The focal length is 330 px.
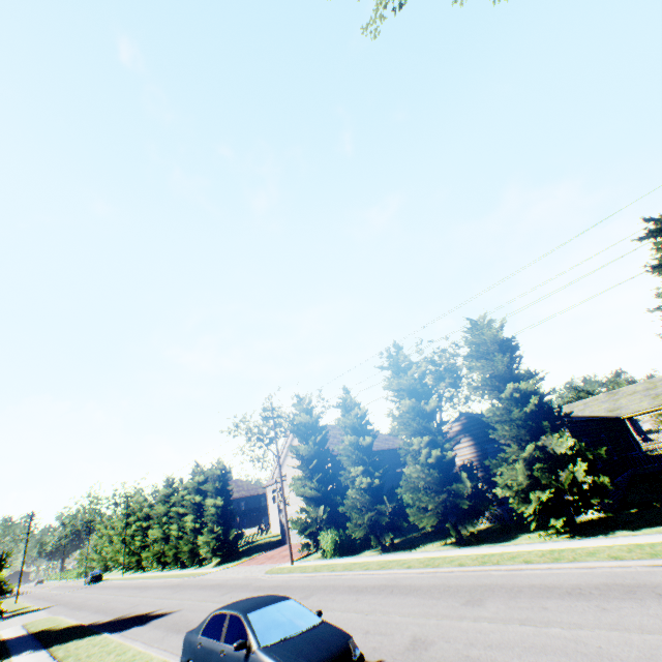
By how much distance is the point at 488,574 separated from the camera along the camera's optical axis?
1162 centimetres

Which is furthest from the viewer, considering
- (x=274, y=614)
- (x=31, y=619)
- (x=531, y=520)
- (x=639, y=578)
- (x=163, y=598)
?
(x=31, y=619)

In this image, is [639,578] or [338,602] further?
[338,602]

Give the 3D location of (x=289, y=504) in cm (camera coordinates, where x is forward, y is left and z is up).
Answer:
(3603, 456, -1886)

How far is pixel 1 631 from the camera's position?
79.7 ft

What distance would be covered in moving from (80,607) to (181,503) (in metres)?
16.9

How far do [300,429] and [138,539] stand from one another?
1817 inches

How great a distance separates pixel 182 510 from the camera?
43.7 metres

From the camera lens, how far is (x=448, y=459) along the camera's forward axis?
59.7 feet

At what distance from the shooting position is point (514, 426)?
15.3 metres

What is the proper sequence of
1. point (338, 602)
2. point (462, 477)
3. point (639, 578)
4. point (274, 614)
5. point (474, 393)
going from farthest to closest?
point (474, 393), point (462, 477), point (338, 602), point (639, 578), point (274, 614)

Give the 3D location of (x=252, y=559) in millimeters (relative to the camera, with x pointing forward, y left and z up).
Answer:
(32188, 7594, -22179)

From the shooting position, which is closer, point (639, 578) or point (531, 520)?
point (639, 578)

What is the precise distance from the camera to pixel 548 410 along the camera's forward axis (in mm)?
15445

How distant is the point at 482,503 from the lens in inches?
673

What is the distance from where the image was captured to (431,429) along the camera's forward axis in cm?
1919

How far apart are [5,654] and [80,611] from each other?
37.3 ft

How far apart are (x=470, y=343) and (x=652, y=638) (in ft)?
43.2

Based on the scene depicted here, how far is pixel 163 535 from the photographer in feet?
151

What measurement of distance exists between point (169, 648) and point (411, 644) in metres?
9.53

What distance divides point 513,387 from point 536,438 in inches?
97.0

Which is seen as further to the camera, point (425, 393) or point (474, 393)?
point (474, 393)

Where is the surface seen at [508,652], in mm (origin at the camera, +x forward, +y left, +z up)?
(6539, -3505, -6345)
